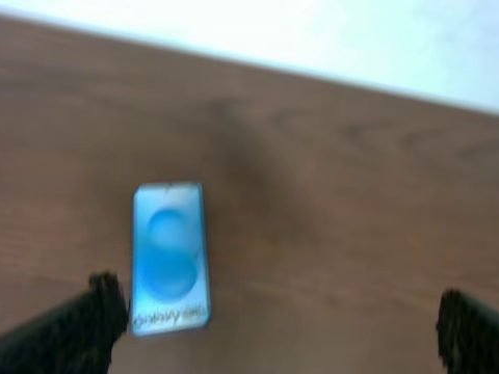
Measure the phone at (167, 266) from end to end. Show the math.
True size ≈ 15.8 cm
Endpoints: (164, 184), (171, 330)
Apparent size = √((171 - 164)² + (330 - 184)²) = 146 px
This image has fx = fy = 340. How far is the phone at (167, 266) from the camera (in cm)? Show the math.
Distance = focal length · true size / apparent size = 340 · 15.8 / 146 = 36.8 cm
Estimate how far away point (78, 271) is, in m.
0.339
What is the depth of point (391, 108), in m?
0.547
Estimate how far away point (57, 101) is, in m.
0.420
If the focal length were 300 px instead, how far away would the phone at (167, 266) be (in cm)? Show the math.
Distance = focal length · true size / apparent size = 300 · 15.8 / 146 = 32.5 cm
